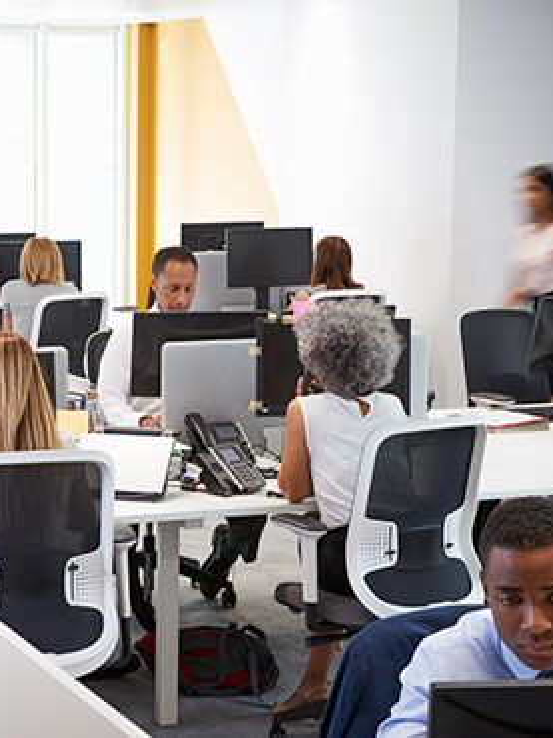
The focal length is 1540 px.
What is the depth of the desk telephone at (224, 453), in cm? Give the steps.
Edges: (197, 412), (229, 495)
Real size across the view ≈ 28.7 cm
Apparent size = √((229 − 197)² + (495 − 412)²) = 89 px
Distance from the camera = focal length × real size / apparent size = 1540 × 28.7 / 89 = 496.6 cm
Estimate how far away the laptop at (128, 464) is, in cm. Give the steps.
Edges: (76, 444), (173, 449)
Real size across the view ≈ 30.6 cm
Apparent size = √((173 − 76)² + (449 − 444)²) = 97 px
Distance from the camera = focal length × real size / apparent size = 1540 × 30.6 / 97 = 485.8 cm
